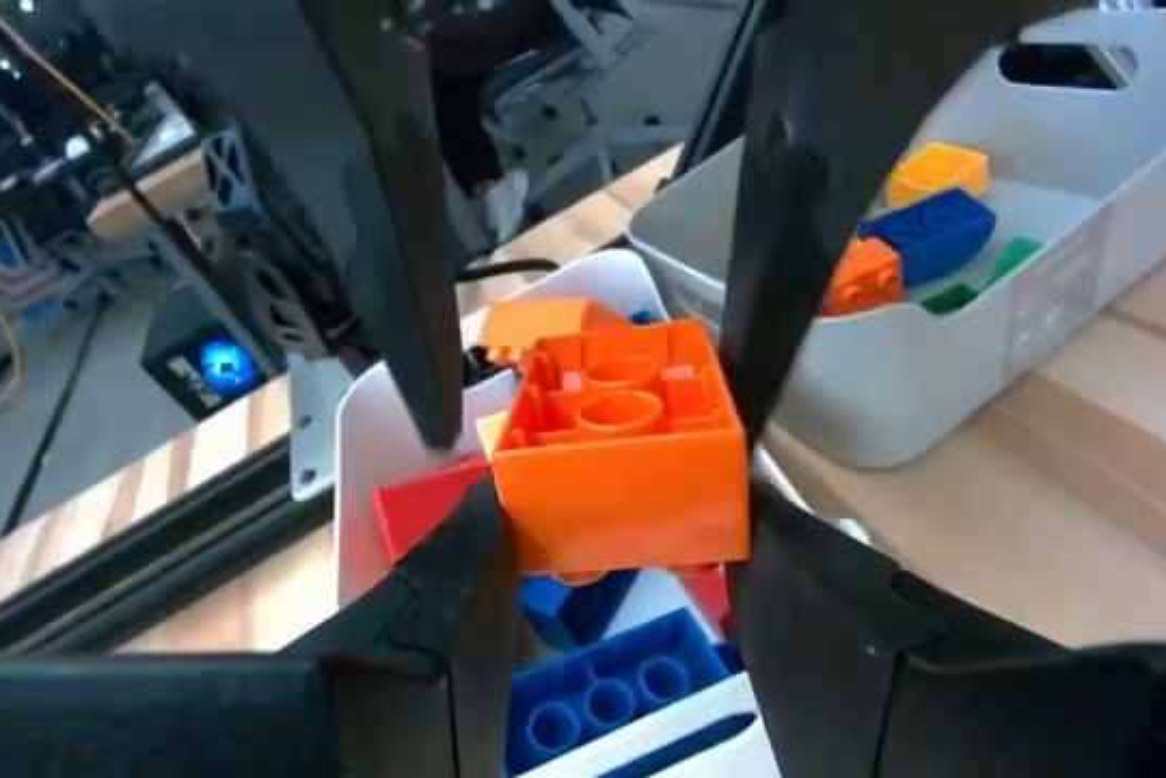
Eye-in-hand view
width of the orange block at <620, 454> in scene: 3 centimetres
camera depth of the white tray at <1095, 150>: 29 centimetres
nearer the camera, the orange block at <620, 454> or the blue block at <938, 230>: The orange block
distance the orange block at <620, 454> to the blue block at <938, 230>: 27 centimetres
